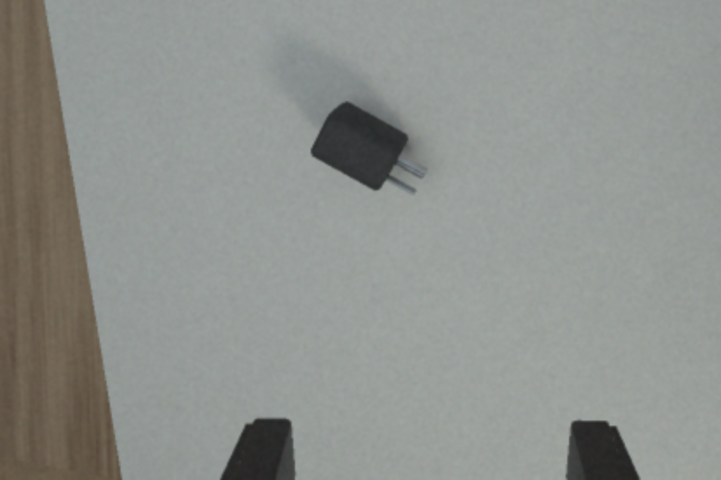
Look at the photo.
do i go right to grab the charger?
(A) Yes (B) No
(B) No
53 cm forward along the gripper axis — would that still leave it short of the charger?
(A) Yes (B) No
(B) No
